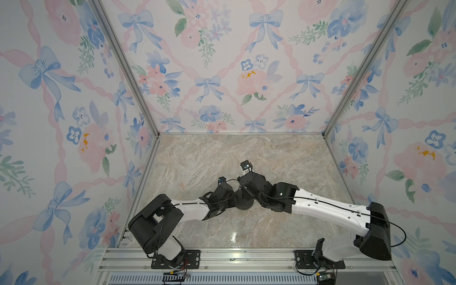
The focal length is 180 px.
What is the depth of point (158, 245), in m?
0.46
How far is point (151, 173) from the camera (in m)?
1.03
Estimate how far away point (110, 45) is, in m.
0.80
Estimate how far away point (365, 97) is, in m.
0.91
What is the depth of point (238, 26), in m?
0.79
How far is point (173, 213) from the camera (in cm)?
49.9
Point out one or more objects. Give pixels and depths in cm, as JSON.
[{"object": "aluminium mounting rail", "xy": [262, 267], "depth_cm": 75.0}]
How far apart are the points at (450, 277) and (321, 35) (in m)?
0.99
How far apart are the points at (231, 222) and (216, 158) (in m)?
0.40
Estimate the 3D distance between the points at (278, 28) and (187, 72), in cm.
48.3
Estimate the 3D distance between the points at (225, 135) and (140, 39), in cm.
69.2
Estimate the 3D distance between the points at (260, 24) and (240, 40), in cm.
10.9
